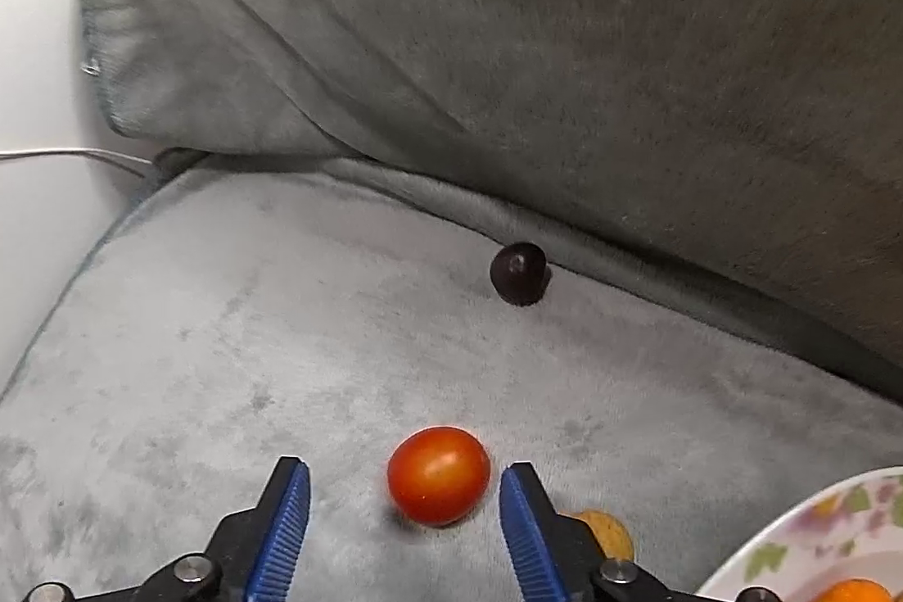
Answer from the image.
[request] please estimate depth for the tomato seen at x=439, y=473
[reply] about 15.2 cm
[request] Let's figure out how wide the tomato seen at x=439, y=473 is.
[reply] about 3.3 cm
